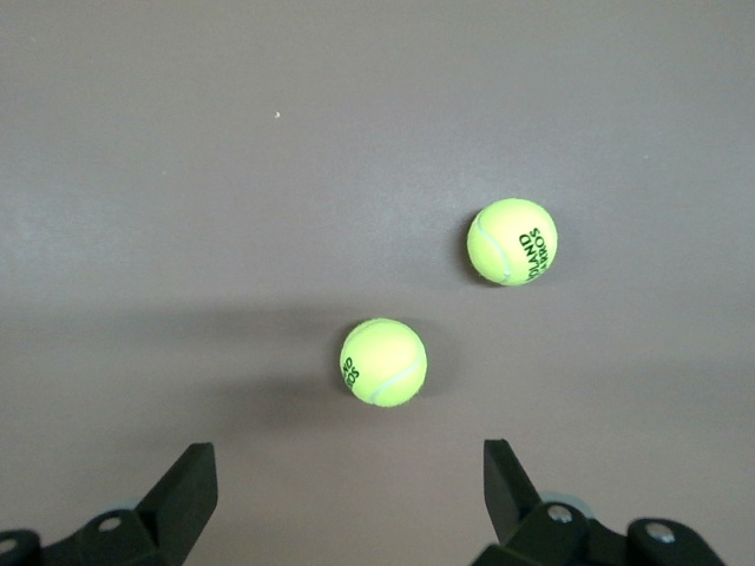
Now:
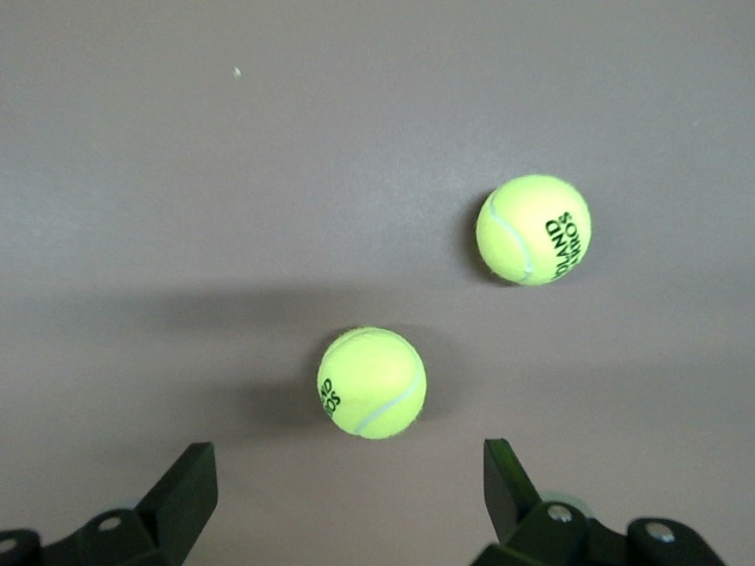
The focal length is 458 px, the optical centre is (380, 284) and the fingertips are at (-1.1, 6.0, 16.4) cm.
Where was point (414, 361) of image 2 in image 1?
[417, 344]
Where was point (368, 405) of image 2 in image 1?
[381, 377]
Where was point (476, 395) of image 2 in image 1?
[467, 376]
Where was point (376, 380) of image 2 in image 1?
[387, 358]
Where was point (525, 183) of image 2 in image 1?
[505, 205]
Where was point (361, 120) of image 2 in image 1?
[376, 153]
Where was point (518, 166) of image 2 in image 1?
[502, 190]
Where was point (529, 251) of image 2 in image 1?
[506, 258]
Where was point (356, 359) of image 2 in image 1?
[372, 341]
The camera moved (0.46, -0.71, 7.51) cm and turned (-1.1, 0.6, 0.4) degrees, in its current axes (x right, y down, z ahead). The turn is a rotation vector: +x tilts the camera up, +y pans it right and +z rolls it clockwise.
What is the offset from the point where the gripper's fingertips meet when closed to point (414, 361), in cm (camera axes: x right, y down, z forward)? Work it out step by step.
Same point in image 1: (417, 344)
Lens distortion: small
Without the rotation = (417, 344) rotated by (1.1, -0.6, -0.4) degrees = (412, 335)
Disparity in y = 335 - 361 = -26 px
Pixels from centre = 335 - 284 = 51 px
Depth = (focal length * move down - pixels from centre * move ahead) / disparity = (458 * (-0.71) - 51 * 7.51) / (-26) = (-325.18 - 383.01) / (-26) = -708.19 / (-26) = 27.2 cm
Right of the camera = (x - centre x) * depth / focal length = (414 - 380) * 27.2 / 458 = 2.0 cm
Down from the camera = (y - centre y) * depth / focal length = (361 - 284) * 27.2 / 458 = 4.6 cm
From the fingertips = (right, down, depth) - fingertips = (2.0, 4.6, 27.2) - (-1.1, 6.0, 16.4) = (3.1, -1.4, 10.8) cm
Between the fingers? no
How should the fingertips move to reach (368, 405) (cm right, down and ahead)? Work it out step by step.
Same point in image 1: (381, 377)
Lens distortion: small
Without the rotation = (381, 377) rotated by (1.1, -0.6, -0.4) degrees = (377, 368)
Disparity in y = 368 - 405 = -37 px
Pixels from centre = 368 - 284 = 84 px
Depth = (focal length * move down - pixels from centre * move ahead) / disparity = (458 * (-0.71) - 84 * 7.51) / (-37) = (-325.18 - 630.84) / (-37) = -956.02 / (-37) = 25.8 cm
Right of the camera = (x - centre x) * depth / focal length = (368 - 380) * 25.8 / 458 = -0.7 cm
Down from the camera = (y - centre y) * depth / focal length = (405 - 284) * 25.8 / 458 = 6.8 cm
From the fingertips = (right, down, depth) - fingertips = (-0.7, 6.8, 25.8) - (-1.1, 6.0, 16.4) = (0.4, 0.8, 9.4) cm
Between the fingers? no
